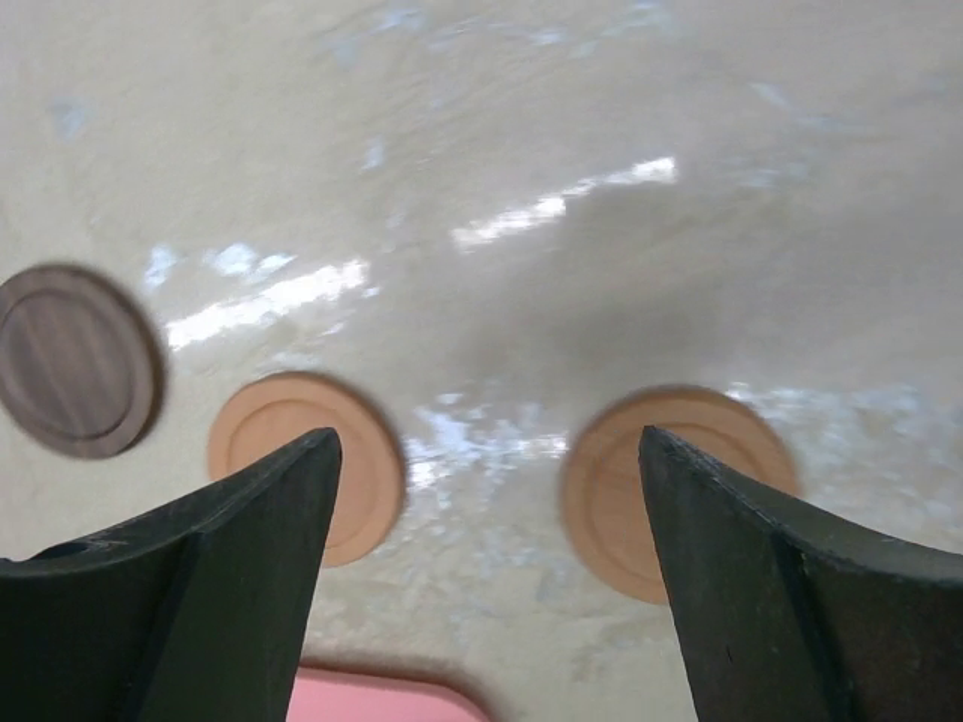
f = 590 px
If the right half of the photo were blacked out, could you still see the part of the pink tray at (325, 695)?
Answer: Yes.
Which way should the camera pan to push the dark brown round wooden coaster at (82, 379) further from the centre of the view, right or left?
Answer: Right.
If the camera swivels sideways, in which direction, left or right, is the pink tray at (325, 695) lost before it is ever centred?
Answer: Right.
